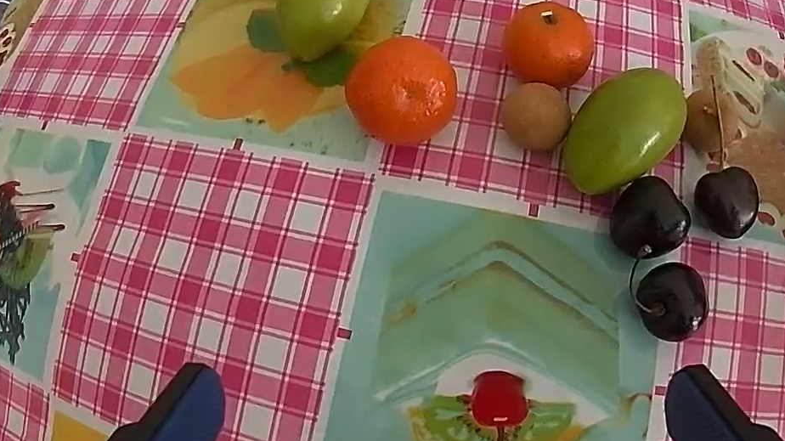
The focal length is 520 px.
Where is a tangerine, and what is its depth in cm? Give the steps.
Position in the image: (403, 86)
Edge pixels: (364, 130), (440, 53)
Apparent size = √((440 - 364)² + (130 - 53)²) = 108 px
Physical size ≈ 3.9 cm
Depth = focal length · physical size / apparent size = 520 · 3.9 / 108 = 18.8 cm
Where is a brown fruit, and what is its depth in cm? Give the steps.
Position in the image: (536, 116)
Edge pixels: (501, 117), (570, 117)
Apparent size = 570 - 501 = 69 px
Physical size ≈ 2.5 cm
Depth = focal length · physical size / apparent size = 520 · 2.5 / 69 = 18.8 cm
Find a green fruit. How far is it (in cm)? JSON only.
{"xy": [630, 121], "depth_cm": 17.0}
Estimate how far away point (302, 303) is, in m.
0.183
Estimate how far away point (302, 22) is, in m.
0.192
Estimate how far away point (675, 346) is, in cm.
17.7
